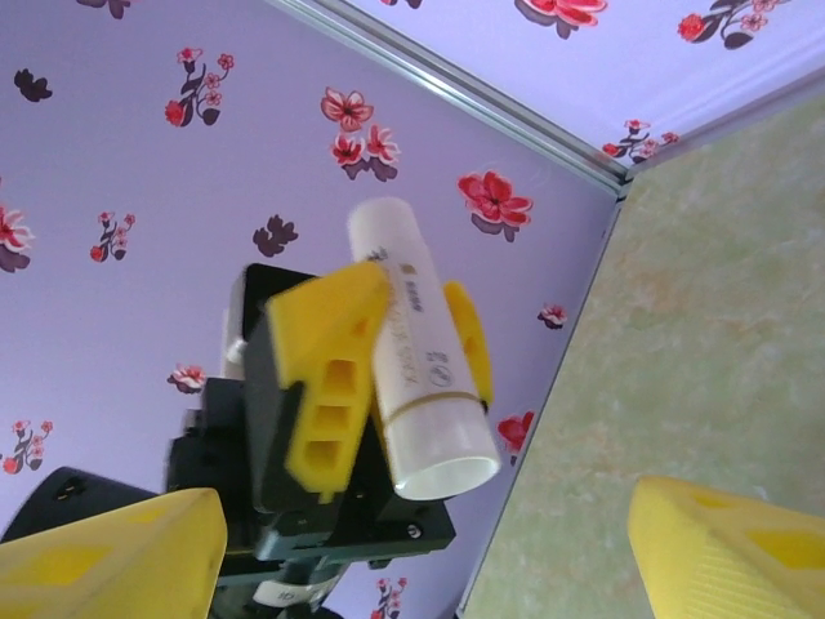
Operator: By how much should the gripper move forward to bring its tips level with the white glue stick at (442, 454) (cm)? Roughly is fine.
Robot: 2 centimeters
